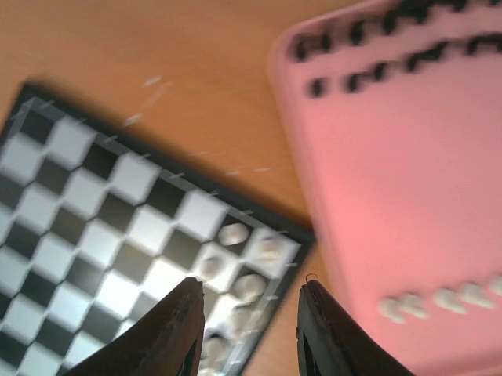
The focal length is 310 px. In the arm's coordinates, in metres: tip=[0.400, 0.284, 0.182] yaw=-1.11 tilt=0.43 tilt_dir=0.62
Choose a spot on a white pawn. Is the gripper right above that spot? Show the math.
White pawn: at (445, 298)
Where the gripper would land: (270, 224)
Offset right in the picture ≈ 0.145 m
Offset up in the picture ≈ -0.062 m
Picture right, in the arm's axes = (cos(yaw), sin(yaw)) = (cos(-1.11), sin(-1.11)) = (0.445, -0.896)
Picture up, in the arm's axes = (-sin(yaw), cos(yaw)) = (0.896, 0.445)
Move = offset right × picture right + offset up × picture up = 0.145 × (0.445, -0.896) + (-0.062) × (0.896, 0.445) = (0.009, -0.158) m
New position = tip + move = (0.400, 0.284) + (0.009, -0.158) = (0.409, 0.126) m
Length of the move = √(0.009² + (-0.158)²) = 0.158 m
Lined up (within 0.02 m)? 0.158 ≥ 0.02, so no
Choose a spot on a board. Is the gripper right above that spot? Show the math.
Board: at (108, 221)
Where the gripper would land: (270, 224)
Offset right in the picture ≈ -0.136 m
Offset up in the picture ≈ 0.001 m
Picture right, in the arm's axes = (cos(yaw), sin(yaw)) = (cos(-1.11), sin(-1.11)) = (0.445, -0.896)
Picture up, in the arm's axes = (-sin(yaw), cos(yaw)) = (0.896, 0.445)
Move = offset right × picture right + offset up × picture up = -0.136 × (0.445, -0.896) + 0.001 × (0.896, 0.445) = (-0.060, 0.122) m
New position = tip + move = (0.400, 0.284) + (-0.060, 0.122) = (0.340, 0.406) m
Length of the move = √((-0.060)² + 0.122²) = 0.136 m
Lined up (within 0.02 m)? 0.136 ≥ 0.02, so no
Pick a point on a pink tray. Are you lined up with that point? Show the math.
Pink tray: at (398, 156)
Where the gripper would land: (270, 224)
Offset right in the picture ≈ 0.104 m
Offset up in the picture ≈ 0.056 m
Picture right, in the arm's axes = (cos(yaw), sin(yaw)) = (cos(-1.11), sin(-1.11)) = (0.445, -0.896)
Picture up, in the arm's axes = (-sin(yaw), cos(yaw)) = (0.896, 0.445)
Move = offset right × picture right + offset up × picture up = 0.104 × (0.445, -0.896) + 0.056 × (0.896, 0.445) = (0.096, -0.068) m
New position = tip + move = (0.400, 0.284) + (0.096, -0.068) = (0.496, 0.216) m
Length of the move = √(0.096² + (-0.068)²) = 0.118 m
Lined up (within 0.02 m)? 0.118 ≥ 0.02, so no
